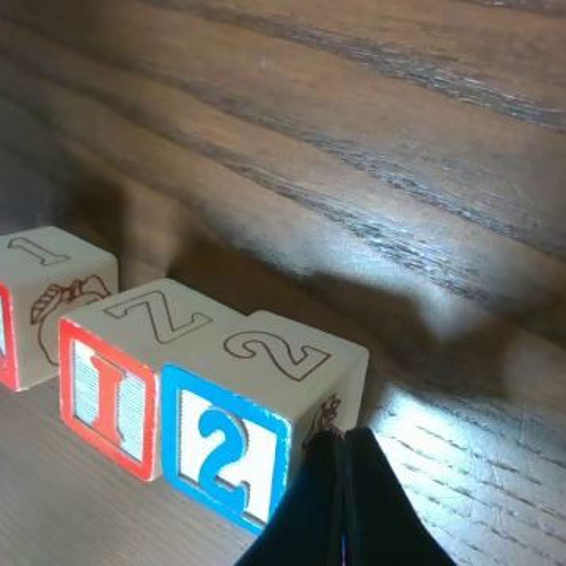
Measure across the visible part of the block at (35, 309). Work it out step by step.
Real span ~ 4.0 cm
Endpoints: (20, 233), (49, 378)
Span in the image = sqrt((49 - 20)**2 + (378 - 233)**2) = 148 px
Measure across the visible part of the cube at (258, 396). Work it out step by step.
Real span ~ 4.1 cm
Endpoints: (178, 487), (317, 331)
Span in the image = sqrt((317 - 178)**2 + (487 - 331)**2) = 209 px
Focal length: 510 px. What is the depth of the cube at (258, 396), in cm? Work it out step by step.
Distance = focal length * real span / span in the image = 510 * 4.1 / 209 = 10.0 cm
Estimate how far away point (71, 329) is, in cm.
10.5
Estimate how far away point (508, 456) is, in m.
0.10
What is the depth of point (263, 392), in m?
0.09
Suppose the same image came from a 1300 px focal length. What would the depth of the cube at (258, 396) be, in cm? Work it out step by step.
Distance = focal length * real span / span in the image = 1300 * 4.1 / 209 = 25.5 cm
